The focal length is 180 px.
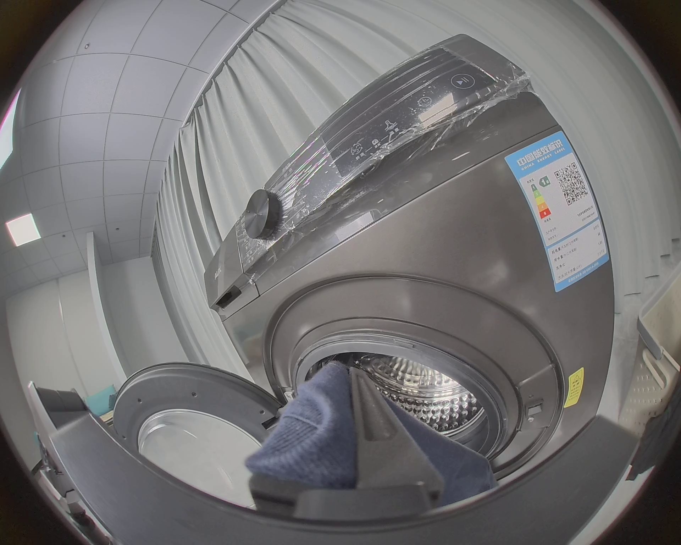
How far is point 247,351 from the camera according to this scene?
0.342 meters

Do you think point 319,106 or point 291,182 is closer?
point 291,182

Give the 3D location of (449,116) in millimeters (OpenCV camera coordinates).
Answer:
(79, -113, 97)

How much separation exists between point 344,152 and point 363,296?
0.457ft

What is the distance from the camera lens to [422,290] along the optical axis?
15.5 centimetres

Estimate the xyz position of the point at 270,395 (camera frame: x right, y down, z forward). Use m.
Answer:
(-0.141, 0.246, 0.312)

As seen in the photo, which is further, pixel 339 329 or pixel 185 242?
pixel 185 242

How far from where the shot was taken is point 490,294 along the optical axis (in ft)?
0.405

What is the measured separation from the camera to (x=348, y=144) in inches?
5.72

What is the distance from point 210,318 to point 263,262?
1.521m

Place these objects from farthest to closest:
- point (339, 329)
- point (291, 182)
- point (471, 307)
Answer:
point (339, 329)
point (291, 182)
point (471, 307)

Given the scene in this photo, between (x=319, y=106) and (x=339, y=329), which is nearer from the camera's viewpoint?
(x=339, y=329)

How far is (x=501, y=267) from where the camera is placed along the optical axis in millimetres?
114

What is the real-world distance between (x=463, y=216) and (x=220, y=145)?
1.630 m

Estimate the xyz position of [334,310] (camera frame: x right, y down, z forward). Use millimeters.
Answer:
(-9, 45, 212)

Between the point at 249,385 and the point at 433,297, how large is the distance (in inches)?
14.05

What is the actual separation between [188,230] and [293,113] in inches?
47.94

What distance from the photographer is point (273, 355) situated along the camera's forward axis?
0.306 metres

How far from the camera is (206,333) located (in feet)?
4.803

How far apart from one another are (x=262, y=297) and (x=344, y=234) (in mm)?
166

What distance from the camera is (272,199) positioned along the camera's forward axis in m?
0.195

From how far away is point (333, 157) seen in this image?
0.155 meters

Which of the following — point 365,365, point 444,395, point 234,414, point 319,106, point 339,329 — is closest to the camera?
point 339,329
